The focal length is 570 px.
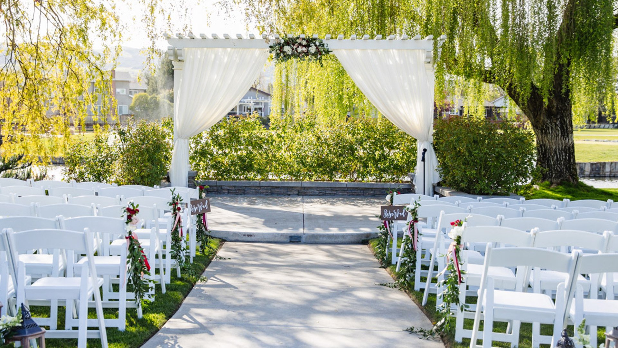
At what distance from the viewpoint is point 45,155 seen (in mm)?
9352

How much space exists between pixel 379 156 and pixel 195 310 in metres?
7.82

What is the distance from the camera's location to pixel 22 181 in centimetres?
784

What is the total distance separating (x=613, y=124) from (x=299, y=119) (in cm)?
6157

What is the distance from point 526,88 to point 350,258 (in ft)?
16.9

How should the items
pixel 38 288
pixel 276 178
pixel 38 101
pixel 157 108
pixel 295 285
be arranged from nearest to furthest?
pixel 38 288 → pixel 295 285 → pixel 38 101 → pixel 276 178 → pixel 157 108

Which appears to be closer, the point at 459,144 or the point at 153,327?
the point at 153,327

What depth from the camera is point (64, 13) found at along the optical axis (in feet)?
29.7

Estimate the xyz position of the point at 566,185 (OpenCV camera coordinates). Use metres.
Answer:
(5.48, 0.24, 12.03)

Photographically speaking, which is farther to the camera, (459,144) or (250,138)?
(250,138)

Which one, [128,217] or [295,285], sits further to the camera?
[295,285]

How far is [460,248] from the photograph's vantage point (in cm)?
436

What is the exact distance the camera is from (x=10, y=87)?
9.12m

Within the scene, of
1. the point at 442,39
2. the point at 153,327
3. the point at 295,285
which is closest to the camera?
the point at 153,327

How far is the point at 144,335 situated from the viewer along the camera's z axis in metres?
4.30

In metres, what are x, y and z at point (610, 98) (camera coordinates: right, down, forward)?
(6.01, -1.51, 11.30)

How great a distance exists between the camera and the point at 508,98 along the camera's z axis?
42.5 ft

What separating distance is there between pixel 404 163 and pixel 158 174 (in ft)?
16.9

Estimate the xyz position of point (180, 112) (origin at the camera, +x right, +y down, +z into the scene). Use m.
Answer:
(-2.40, -1.14, 10.62)

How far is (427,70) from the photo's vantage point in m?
10.6

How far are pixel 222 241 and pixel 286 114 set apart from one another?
16.6 ft

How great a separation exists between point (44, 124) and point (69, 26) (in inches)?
63.4

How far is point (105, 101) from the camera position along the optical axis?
928 cm
